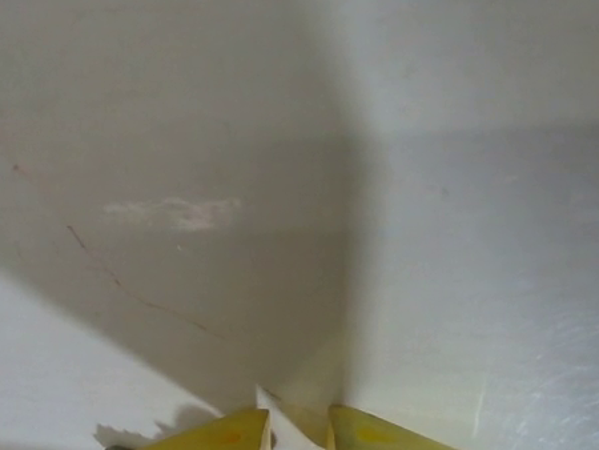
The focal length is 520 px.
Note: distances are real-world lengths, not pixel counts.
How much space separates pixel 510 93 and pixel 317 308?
0.039 m

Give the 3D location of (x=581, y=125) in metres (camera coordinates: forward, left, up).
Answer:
(0.061, -0.033, 0.011)

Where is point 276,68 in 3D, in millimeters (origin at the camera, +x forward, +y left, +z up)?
(65, 3, 19)

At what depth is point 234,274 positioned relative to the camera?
7.9cm

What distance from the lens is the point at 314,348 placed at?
8.1 centimetres

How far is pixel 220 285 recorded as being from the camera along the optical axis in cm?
8.0

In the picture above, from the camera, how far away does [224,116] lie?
0.069 meters

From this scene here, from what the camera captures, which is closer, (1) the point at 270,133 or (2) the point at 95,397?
(1) the point at 270,133

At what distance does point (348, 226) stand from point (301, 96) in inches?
0.73

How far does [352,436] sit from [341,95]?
0.163ft

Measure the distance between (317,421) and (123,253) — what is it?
4.3 centimetres

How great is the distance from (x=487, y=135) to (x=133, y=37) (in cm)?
4.6

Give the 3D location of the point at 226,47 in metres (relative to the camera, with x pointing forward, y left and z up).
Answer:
(0.065, 0.009, 0.022)

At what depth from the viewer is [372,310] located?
77 mm

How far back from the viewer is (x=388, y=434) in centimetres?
7.9

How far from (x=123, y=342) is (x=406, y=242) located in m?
0.052

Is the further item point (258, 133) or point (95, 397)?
point (95, 397)

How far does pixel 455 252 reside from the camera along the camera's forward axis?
7.0 centimetres

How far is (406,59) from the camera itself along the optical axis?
62 millimetres

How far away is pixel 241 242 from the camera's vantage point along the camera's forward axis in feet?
0.250
